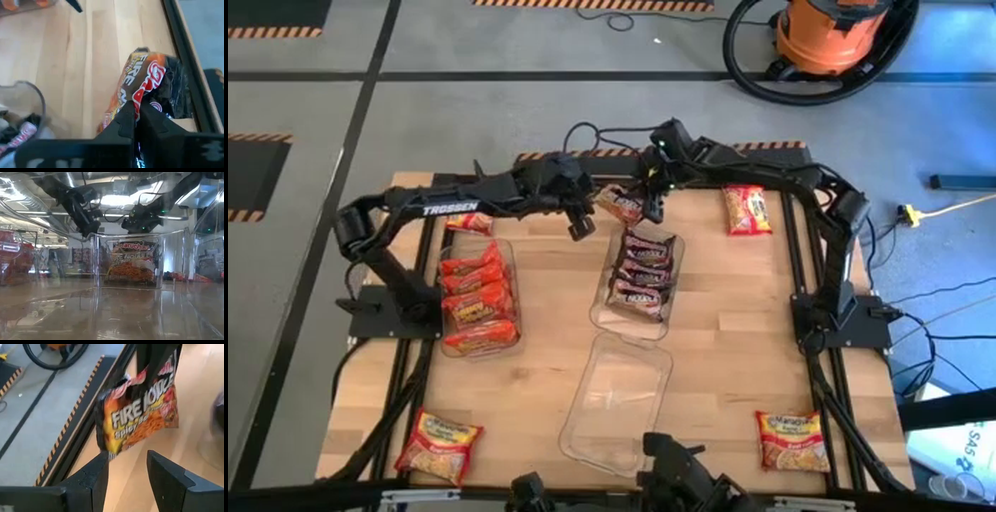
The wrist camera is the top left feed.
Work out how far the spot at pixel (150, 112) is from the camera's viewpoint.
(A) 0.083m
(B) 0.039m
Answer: A
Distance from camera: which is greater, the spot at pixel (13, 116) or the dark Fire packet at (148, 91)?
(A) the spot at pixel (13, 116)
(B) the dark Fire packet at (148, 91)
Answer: A
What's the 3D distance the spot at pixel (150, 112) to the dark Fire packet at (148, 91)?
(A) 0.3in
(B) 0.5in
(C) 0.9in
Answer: C
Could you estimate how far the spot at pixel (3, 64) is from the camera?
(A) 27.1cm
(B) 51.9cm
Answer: A
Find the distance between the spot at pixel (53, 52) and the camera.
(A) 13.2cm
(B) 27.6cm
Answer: B
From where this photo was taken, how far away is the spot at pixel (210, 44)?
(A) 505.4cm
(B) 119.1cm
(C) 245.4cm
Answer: B
